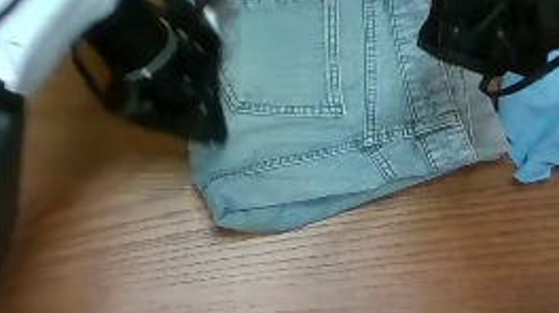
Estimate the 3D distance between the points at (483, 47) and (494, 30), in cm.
2.3
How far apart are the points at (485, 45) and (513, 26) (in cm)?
3.6
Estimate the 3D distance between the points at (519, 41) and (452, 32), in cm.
5.4
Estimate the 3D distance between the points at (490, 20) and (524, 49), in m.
0.033
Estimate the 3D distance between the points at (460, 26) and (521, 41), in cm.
5.4
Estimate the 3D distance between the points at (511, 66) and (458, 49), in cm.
5.0
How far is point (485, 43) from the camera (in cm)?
73.0
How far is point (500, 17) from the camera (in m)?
0.707
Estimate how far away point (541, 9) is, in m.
0.616
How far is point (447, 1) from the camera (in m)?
0.737
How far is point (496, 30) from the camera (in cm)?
71.4
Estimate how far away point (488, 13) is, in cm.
72.0
